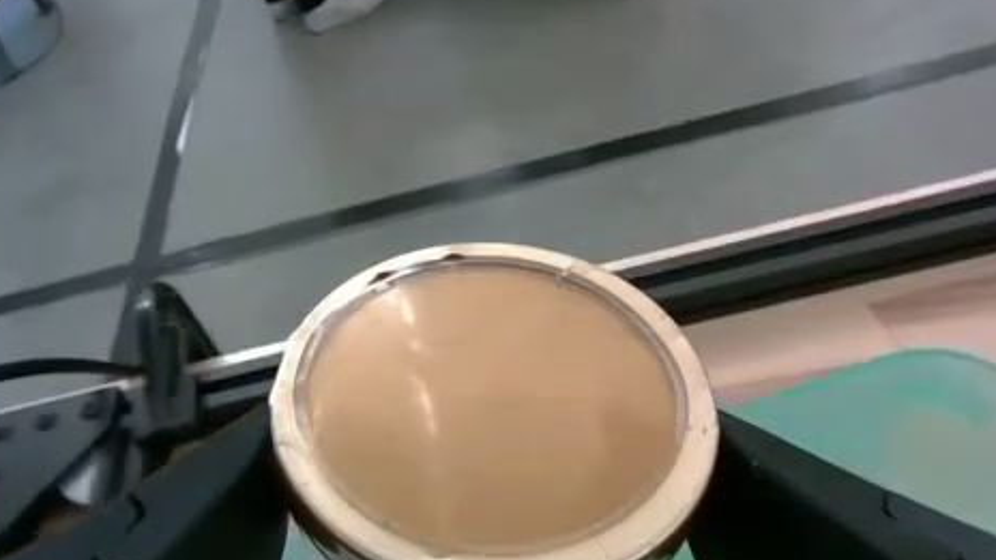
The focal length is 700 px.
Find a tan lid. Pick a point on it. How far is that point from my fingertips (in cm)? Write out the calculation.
Where the fingertips would meet: at (487, 430), depth: about 11.0 cm
Tan lid: at (477, 415), depth: about 9.0 cm
Forward = object depth - fingertip depth = 9.0 - 11.0 = -2.0 cm
Right of the fingertips: about -0.3 cm
Down from the fingertips: about -0.5 cm
Straight-line distance = sqrt(forward^2 + right^2 + down^2) = sqrt((-2.0)^2 + (-0.3)^2 + (-0.5)^2) = 2.1 cm
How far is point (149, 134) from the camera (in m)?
2.15
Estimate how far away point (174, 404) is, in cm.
26.8
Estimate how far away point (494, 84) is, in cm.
191.6
